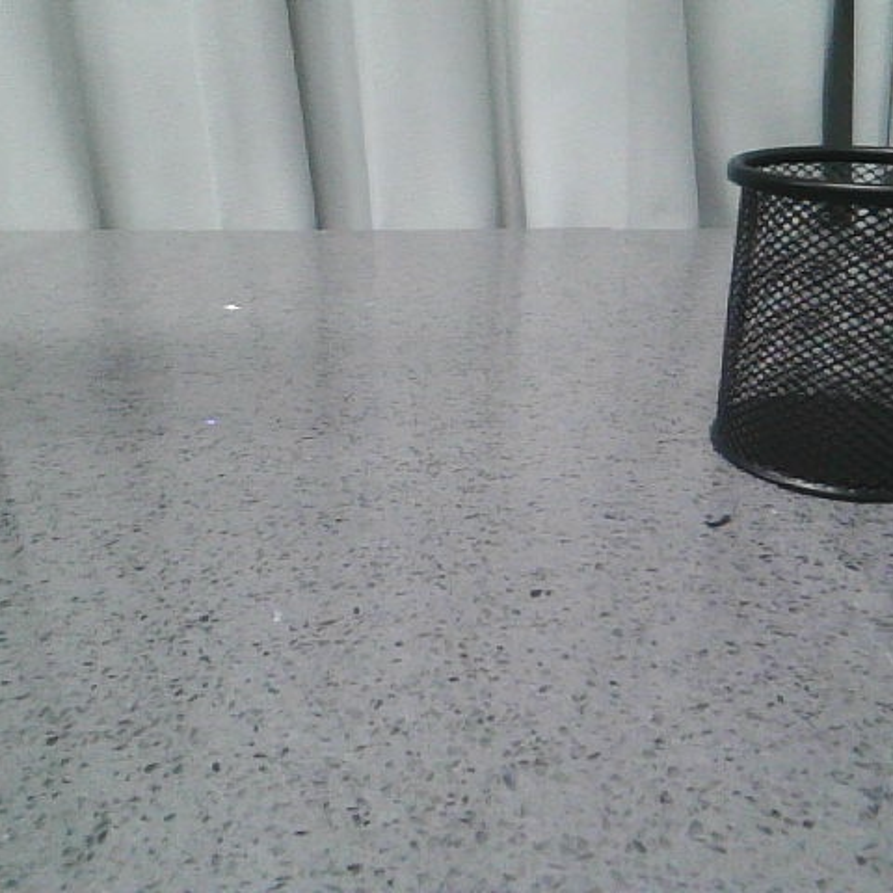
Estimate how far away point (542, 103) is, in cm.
64.9
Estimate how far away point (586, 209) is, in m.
0.669
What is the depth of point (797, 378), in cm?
28.0
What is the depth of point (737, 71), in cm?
67.4
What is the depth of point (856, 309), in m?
0.266
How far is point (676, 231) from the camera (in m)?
0.670
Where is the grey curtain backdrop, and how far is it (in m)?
(12, 114), 0.637 m
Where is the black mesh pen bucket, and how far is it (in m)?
(862, 279), 0.261 m
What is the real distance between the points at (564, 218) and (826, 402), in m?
0.426
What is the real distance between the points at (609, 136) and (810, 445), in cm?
42.1
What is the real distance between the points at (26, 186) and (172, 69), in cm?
13.5
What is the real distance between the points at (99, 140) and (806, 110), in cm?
52.8
